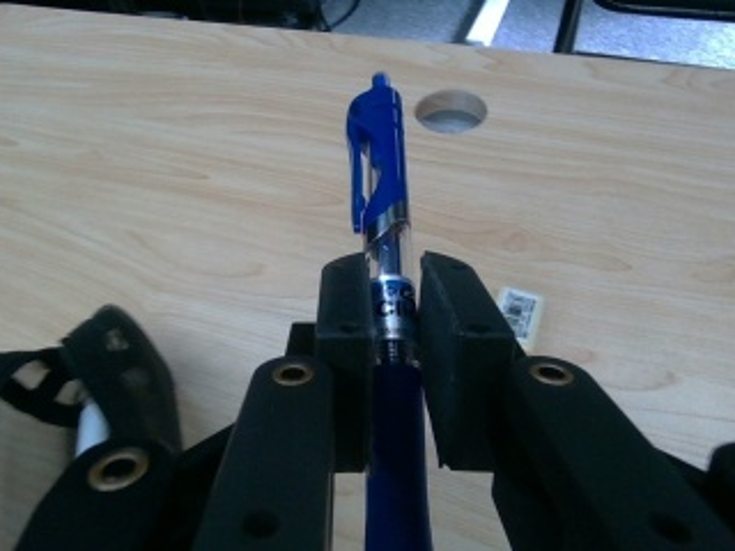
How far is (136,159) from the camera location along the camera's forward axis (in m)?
0.35

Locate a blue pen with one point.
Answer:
(380, 173)

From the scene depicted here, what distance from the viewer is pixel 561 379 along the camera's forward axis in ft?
0.24

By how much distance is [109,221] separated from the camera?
31.6 cm

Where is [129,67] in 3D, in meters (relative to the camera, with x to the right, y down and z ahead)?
(-0.211, -0.184, 0.430)

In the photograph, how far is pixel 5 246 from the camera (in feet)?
1.02

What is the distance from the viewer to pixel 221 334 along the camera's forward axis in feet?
0.85

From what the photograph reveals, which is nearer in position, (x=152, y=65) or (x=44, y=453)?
(x=44, y=453)

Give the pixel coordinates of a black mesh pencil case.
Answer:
(31,414)

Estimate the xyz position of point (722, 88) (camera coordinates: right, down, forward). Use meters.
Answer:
(0.236, -0.125, 0.341)

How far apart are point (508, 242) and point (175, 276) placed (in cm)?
19.0

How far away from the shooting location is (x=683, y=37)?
1409 millimetres

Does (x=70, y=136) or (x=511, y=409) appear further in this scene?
(x=70, y=136)

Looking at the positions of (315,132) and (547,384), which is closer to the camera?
(547,384)

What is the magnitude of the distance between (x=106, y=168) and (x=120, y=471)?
13.59 inches

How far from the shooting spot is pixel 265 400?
66 millimetres

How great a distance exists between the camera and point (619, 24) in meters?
1.46

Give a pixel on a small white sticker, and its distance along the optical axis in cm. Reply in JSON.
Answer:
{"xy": [522, 311], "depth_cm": 23.8}

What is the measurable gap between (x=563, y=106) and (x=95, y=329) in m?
0.32

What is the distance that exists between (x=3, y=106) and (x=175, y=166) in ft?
0.67
